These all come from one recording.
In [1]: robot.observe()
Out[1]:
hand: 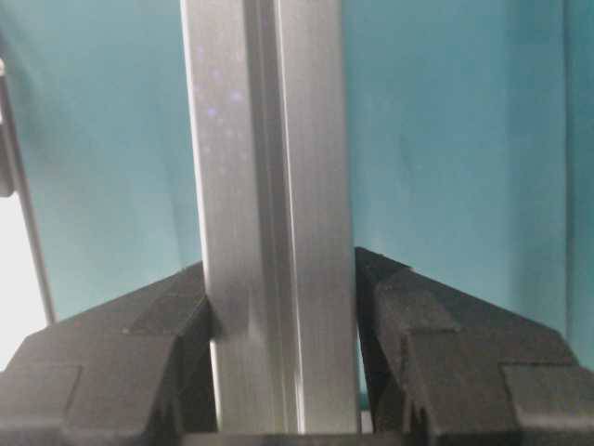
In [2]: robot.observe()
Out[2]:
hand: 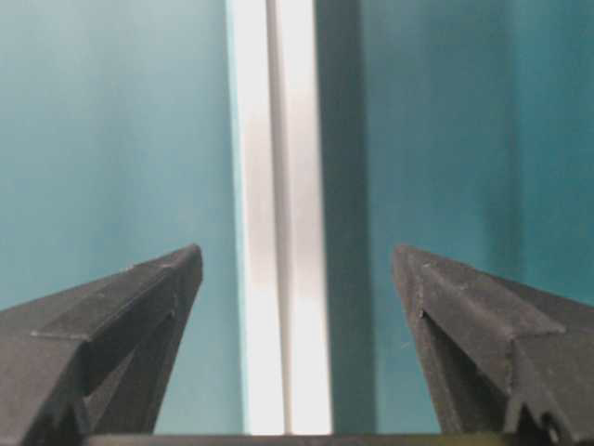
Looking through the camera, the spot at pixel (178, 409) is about 11 inches away.
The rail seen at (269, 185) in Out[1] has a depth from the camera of 4 inches.
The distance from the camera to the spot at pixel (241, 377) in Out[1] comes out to 4 inches.
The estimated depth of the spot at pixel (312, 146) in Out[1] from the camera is 4 inches.
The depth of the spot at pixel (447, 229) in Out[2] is 11 inches.
